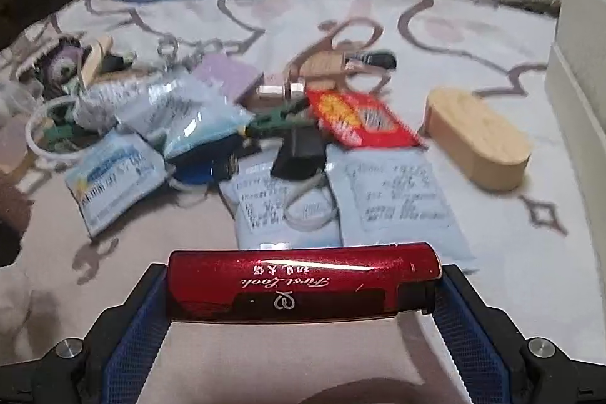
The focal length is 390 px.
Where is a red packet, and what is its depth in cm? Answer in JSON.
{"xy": [360, 118], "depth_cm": 25.4}
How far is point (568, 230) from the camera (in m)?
0.187
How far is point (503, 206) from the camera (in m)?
0.206
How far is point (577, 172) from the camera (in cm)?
22.0
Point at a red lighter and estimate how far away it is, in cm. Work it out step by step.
Location: (302, 285)
Endpoints: (303, 250), (305, 323)
Size in pixels = √((305 − 303)² + (323 − 250)²) = 73 px
True size ≈ 2.1 cm
Distance from the camera = focal length × true size ÷ size in pixels = 390 × 2.1 ÷ 73 = 11.2 cm
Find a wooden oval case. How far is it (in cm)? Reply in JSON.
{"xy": [479, 137], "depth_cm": 22.0}
